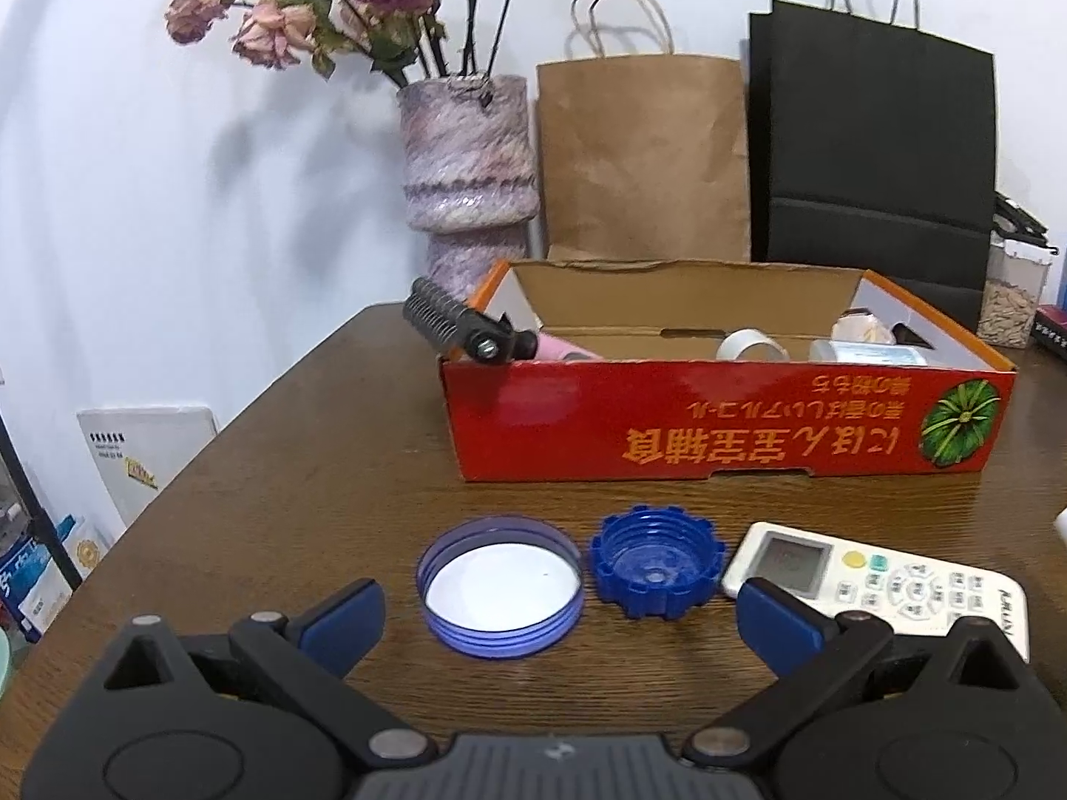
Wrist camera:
What's the camera's distance to the white tape roll? Measure in metres. Tell me briefly.
The depth at the white tape roll is 0.337 m.
Range to the brown paper bag? Measure in metres. Use a full sentence.
Seen from the camera, the brown paper bag lies at a depth of 0.466 m.
Looking at the ridged blue cap @ (653, 559), how wide is it? Measure in metres. Tell me briefly.
The ridged blue cap @ (653, 559) has a width of 0.051 m.
